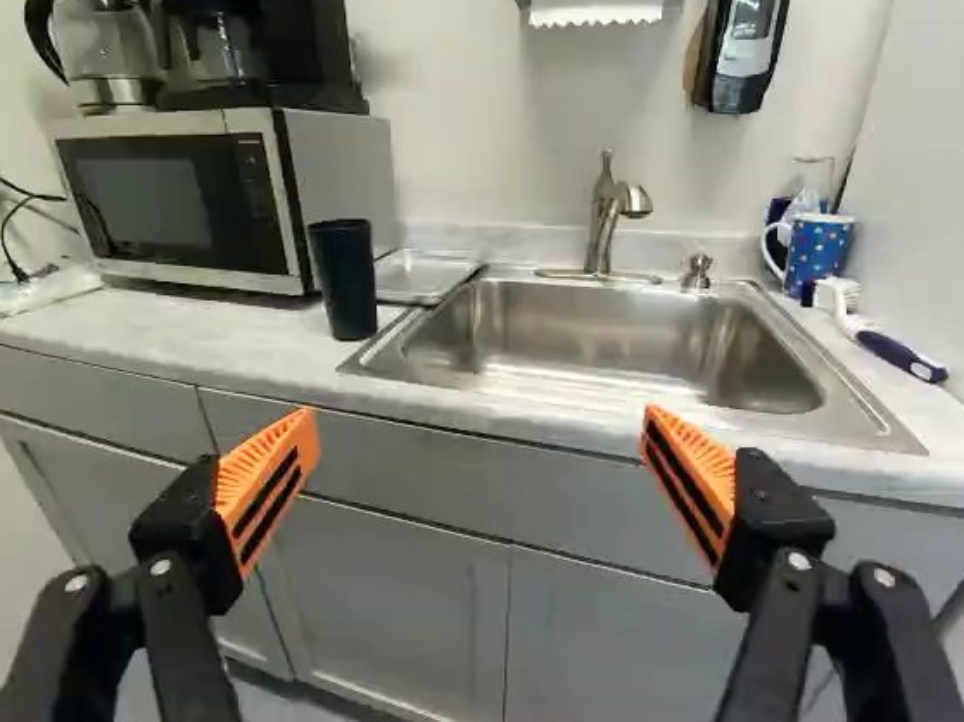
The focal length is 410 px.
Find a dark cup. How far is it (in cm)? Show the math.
Position in the image: (342, 254)
Opposite edges: (320, 282), (373, 277)
Span in pixels = sqrt((373 - 320)**2 + (282 - 277)**2) = 53 px
Real span ~ 7.3 cm
Depth = focal length * real span / span in pixels = 410 * 7.3 / 53 = 56.5 cm
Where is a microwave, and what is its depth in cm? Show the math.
Position in the image: (204, 199)
Opposite edges: (225, 109), (225, 287)
Span in pixels = 287 - 109 = 178 px
Real span ~ 29.7 cm
Depth = focal length * real span / span in pixels = 410 * 29.7 / 178 = 68.4 cm
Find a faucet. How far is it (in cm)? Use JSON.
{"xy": [638, 199], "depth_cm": 62.4}
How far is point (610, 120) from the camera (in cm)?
85.4
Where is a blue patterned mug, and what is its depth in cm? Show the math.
Position in the image: (823, 239)
Opposite edges: (796, 217), (829, 274)
Span in pixels = sqrt((829 - 796)**2 + (274 - 217)**2) = 66 px
Real span ~ 11.2 cm
Depth = focal length * real span / span in pixels = 410 * 11.2 / 66 = 69.6 cm
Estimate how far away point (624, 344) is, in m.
0.845
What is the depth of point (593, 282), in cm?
84.8
